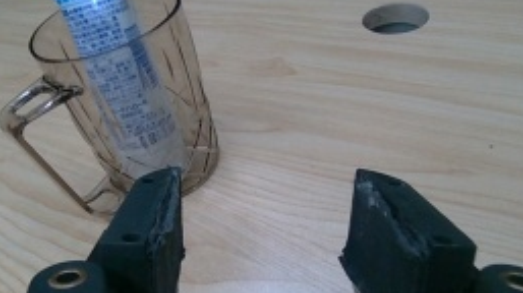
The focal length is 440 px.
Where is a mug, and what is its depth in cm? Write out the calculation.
Position in the image: (72, 88)
Edges: (5, 130), (199, 77)
Apparent size = sqrt((199 - 5)**2 + (130 - 77)**2) = 201 px
Real size ~ 9.7 cm
Depth = focal length * real size / apparent size = 440 * 9.7 / 201 = 21.2 cm
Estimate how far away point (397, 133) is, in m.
0.260
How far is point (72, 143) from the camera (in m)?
0.327
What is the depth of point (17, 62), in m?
0.449
